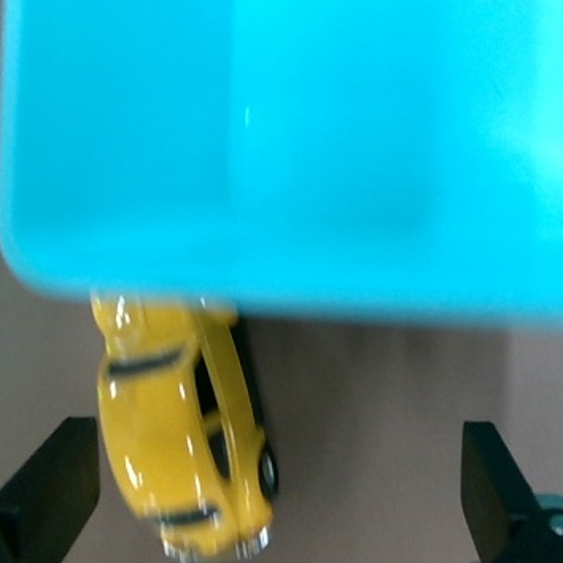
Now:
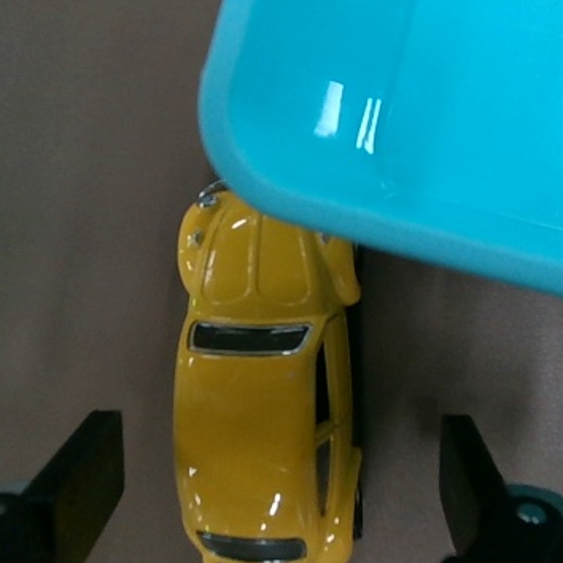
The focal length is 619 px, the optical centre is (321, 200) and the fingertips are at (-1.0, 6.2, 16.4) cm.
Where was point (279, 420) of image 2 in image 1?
[172, 422]
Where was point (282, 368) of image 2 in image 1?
[167, 383]
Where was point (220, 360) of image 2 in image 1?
[127, 384]
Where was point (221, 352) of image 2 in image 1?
[127, 378]
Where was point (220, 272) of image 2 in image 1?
[119, 318]
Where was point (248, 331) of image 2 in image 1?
[143, 359]
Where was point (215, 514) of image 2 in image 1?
[150, 498]
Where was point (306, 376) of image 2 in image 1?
[185, 385]
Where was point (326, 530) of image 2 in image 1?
[237, 496]
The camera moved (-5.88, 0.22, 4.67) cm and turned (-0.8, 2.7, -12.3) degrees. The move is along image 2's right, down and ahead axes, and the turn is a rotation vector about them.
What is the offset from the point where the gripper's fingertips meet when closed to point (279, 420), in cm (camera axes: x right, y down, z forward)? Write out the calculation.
Match in image 1: (172, 422)
Lens distortion: small
Corrected for the turn = (172, 422) rotated by (0.8, -2.7, 12.3) degrees = (98, 375)
Parallax in x = 98 - 279 = -181 px
Pixels from centre = 98 - 321 = -223 px
Depth = (focal length * move right - pixels from centre * move ahead) / parallax = (619 * (-5.88) - (-223) * 4.67) / (-181) = (-3639.72 - (-1041.41)) / (-181) = -2598.31 / (-181) = 14.4 cm
Right of the camera = (x - centre x) * depth / focal length = (279 - 321) * 14.4 / 619 = -1.0 cm
Down from the camera = (y - centre y) * depth / focal length = (420 - 200) * 14.4 / 619 = 5.1 cm
From the fingertips = (right, down, depth) - fingertips = (-1.0, 5.1, 14.4) - (-1.0, 6.2, 16.4) = (0.0, -1.1, -2.0) cm
Between the fingers? maybe
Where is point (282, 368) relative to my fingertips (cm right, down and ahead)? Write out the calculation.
Match in image 1: (167, 383)
Lens distortion: small
Corrected for the turn = (167, 383) rotated by (0.8, -2.7, 12.3) degrees = (101, 336)
Parallax in x = 101 - 282 = -181 px
Pixels from centre = 101 - 321 = -220 px
Depth = (focal length * move right - pixels from centre * move ahead) / parallax = (619 * (-5.88) - (-220) * 4.67) / (-181) = (-3639.72 - (-1027.4)) / (-181) = -2612.32 / (-181) = 14.4 cm
Right of the camera = (x - centre x) * depth / focal length = (282 - 321) * 14.4 / 619 = -0.9 cm
Down from the camera = (y - centre y) * depth / focal length = (368 - 200) * 14.4 / 619 = 3.9 cm
From the fingertips = (right, down, depth) - fingertips = (-0.9, 3.9, 14.4) - (-1.0, 6.2, 16.4) = (0.1, -2.3, -2.0) cm
Between the fingers? no
